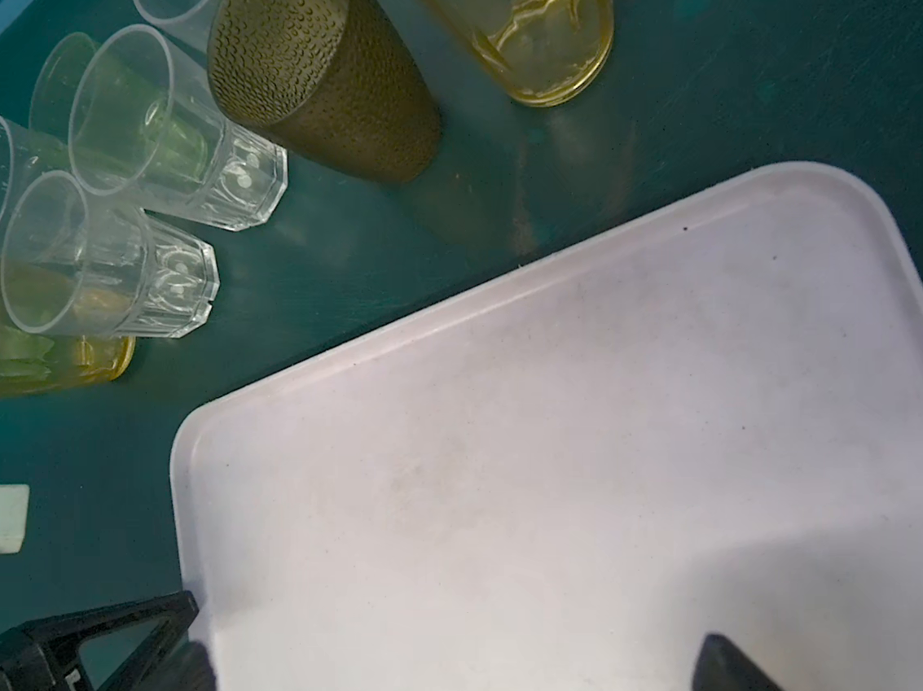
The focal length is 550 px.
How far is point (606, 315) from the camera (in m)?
0.246
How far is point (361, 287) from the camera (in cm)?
30.9
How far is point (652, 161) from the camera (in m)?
0.245
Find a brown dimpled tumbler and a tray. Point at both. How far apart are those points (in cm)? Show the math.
Brown dimpled tumbler: at (317, 80), depth ≈ 21.4 cm
Tray: at (664, 443), depth ≈ 23.1 cm
Gap in the image plane ≈ 19.6 cm
Depth gap = 23.1 - 21.4 = 1.7 cm
Distance = sqrt(gap in the image plane^2 + depth gap^2) = sqrt(19.6^2 + 1.7^2) = 19.7 cm
